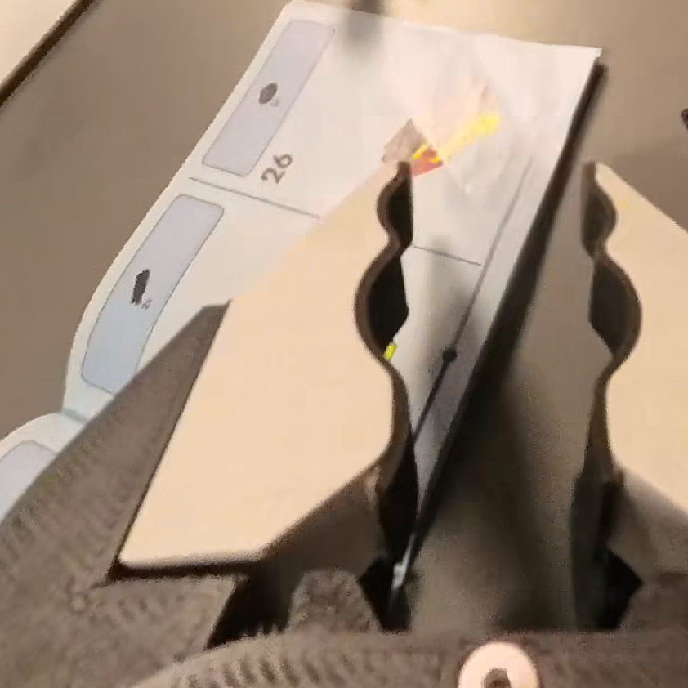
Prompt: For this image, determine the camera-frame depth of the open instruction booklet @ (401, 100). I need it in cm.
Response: 17.7 cm

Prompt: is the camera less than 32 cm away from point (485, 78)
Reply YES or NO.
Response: YES

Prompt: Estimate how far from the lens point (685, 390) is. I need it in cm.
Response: 7.5 cm

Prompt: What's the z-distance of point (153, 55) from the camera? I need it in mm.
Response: 223 mm

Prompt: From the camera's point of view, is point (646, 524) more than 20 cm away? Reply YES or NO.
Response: NO

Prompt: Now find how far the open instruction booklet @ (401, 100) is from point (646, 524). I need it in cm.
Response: 14.1 cm

